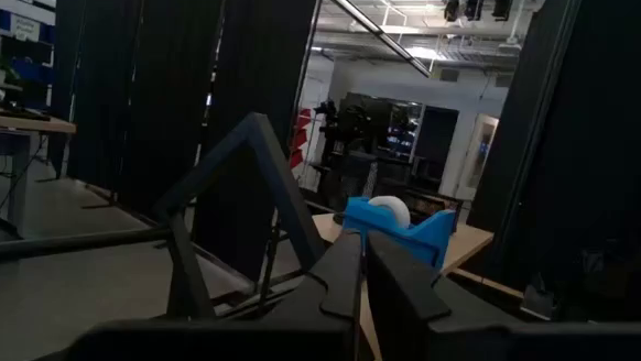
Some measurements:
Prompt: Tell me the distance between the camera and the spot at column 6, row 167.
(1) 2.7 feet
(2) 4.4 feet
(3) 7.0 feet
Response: 3

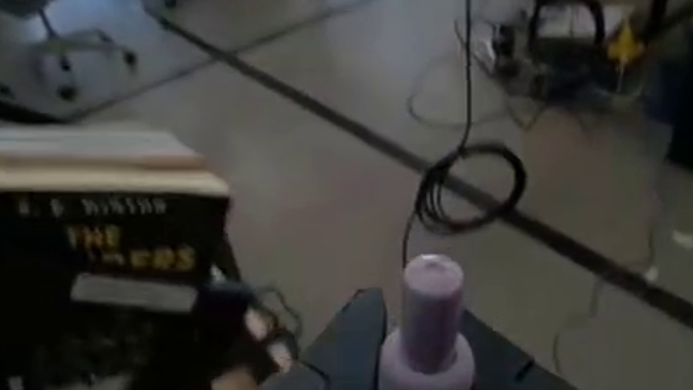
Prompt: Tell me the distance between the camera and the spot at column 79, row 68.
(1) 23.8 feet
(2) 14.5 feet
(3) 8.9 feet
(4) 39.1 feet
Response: 3

